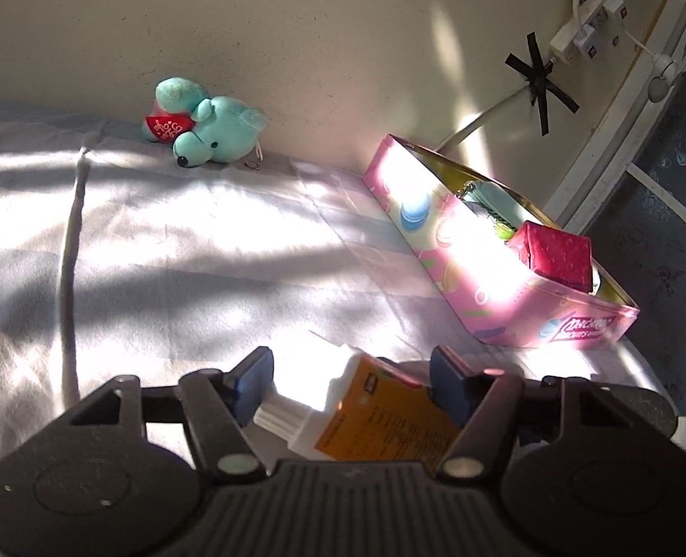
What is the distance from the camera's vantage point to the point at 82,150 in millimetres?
247

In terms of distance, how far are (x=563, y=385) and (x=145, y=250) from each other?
0.21 m

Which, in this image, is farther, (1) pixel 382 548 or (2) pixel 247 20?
(2) pixel 247 20

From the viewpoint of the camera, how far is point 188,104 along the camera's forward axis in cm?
27.3

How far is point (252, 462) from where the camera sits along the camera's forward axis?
6.3 centimetres

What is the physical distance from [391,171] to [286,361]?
30.5 cm

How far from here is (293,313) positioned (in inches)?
8.86

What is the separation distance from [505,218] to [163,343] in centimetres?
42.0

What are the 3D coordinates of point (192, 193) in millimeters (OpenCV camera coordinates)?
(-117, -65, 275)

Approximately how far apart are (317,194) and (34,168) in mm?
267

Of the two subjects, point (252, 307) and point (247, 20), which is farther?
point (247, 20)

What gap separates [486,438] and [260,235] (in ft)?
0.76

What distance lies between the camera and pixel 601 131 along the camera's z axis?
61.5cm

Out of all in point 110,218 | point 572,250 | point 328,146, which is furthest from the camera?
point 328,146

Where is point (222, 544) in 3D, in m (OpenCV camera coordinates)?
(-0.017, 0.037, 0.042)

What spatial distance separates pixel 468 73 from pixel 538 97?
0.16m

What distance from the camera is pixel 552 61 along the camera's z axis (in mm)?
461

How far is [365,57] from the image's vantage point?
1.287 ft

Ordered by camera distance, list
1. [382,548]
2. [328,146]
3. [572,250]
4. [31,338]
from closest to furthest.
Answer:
[382,548] < [31,338] < [572,250] < [328,146]

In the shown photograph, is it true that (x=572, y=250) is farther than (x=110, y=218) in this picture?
Yes

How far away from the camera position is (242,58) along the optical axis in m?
0.34

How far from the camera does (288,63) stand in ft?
1.20

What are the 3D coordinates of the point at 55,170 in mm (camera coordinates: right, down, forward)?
(-212, -77, 214)
